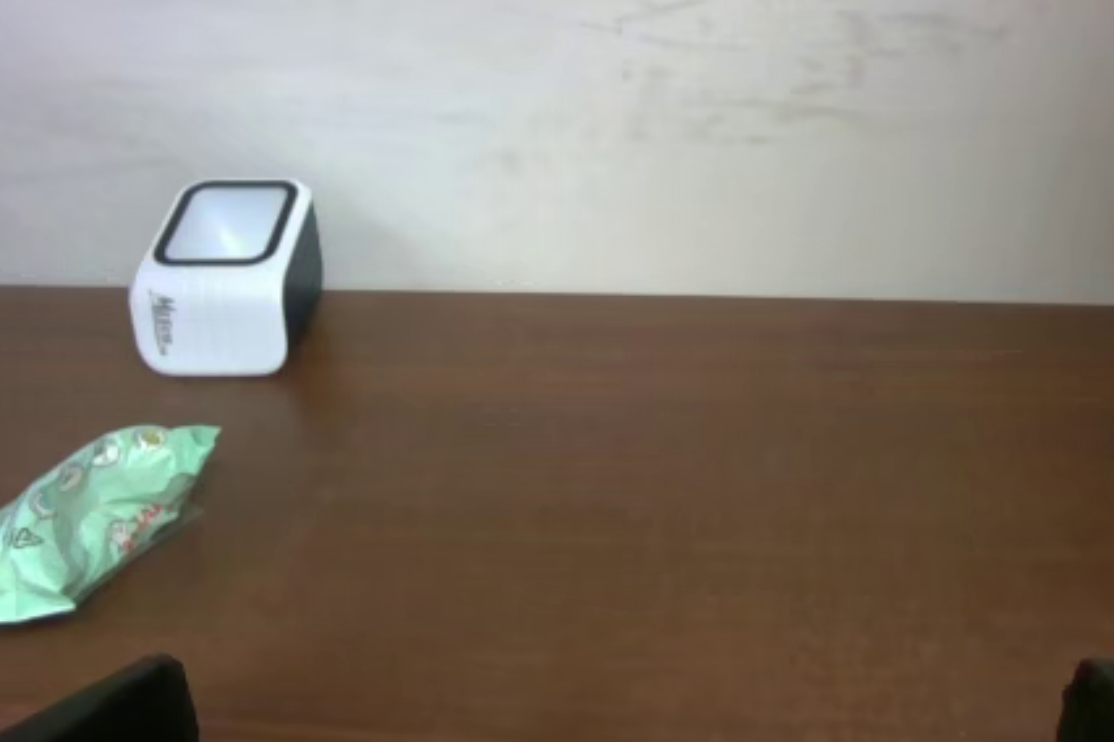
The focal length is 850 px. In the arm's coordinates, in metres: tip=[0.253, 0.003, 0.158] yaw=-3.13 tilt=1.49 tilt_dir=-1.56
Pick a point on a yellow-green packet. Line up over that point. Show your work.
Yellow-green packet: pixel (56, 542)
Spot straight below the gripper: below the picture
Offset right in the picture ≈ -0.217 m
Offset up in the picture ≈ 0.191 m
Picture right, in the arm's axes = (cos(yaw), sin(yaw)) = (cos(-3.13), sin(-3.13)) = (-1.000, -0.012)
Picture up, in the arm's axes = (-sin(yaw), cos(yaw)) = (0.012, -1.000)
Move = offset right × picture right + offset up × picture up = -0.217 × (-1.000, -0.012) + 0.191 × (0.012, -1.000) = (0.219, -0.188) m
Goal = tip + move = (0.253, 0.003) + (0.219, -0.188) = (0.472, -0.185) m
Length of the move = √(0.219² + (-0.188)²) = 0.289 m
Lined up before the move (within 0.02 m)? 0.289 ≥ 0.02, so no
